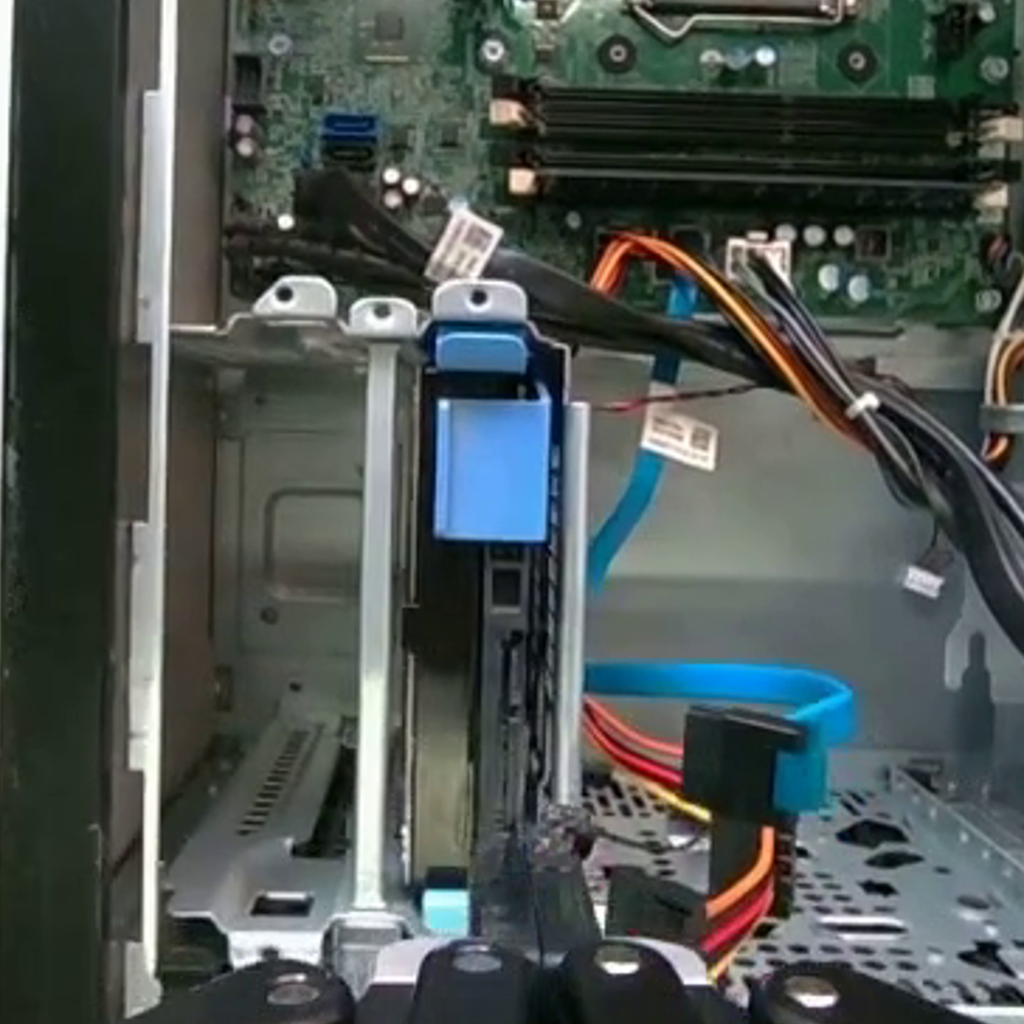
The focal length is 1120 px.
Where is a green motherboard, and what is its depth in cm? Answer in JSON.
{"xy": [361, 40], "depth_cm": 34.4}
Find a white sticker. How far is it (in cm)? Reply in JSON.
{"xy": [673, 434], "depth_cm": 30.7}
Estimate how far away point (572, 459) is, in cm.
21.8
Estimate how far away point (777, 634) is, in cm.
36.7
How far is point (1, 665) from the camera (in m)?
0.191
